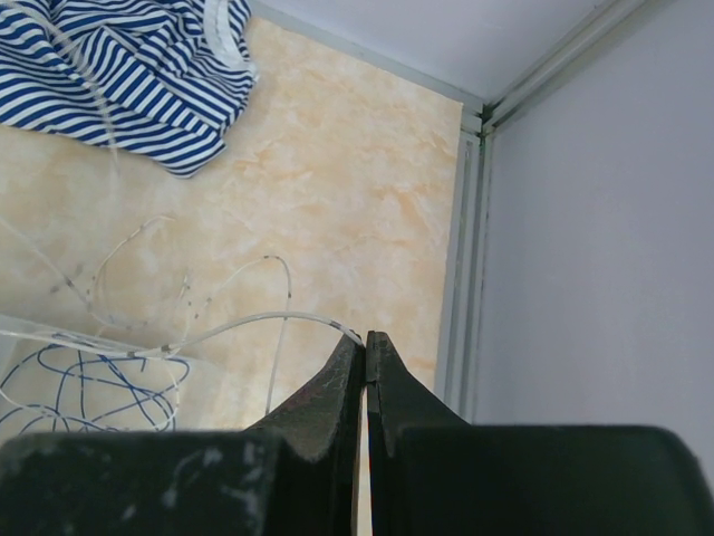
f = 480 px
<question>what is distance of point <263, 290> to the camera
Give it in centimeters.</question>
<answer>46.0 cm</answer>
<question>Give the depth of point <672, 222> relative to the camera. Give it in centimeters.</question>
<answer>37.3 cm</answer>
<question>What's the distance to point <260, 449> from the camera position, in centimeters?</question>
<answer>3.3 cm</answer>
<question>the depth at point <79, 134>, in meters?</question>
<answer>0.406 m</answer>
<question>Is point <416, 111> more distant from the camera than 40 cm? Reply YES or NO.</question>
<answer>YES</answer>
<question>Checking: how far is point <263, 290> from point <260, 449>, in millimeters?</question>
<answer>434 mm</answer>
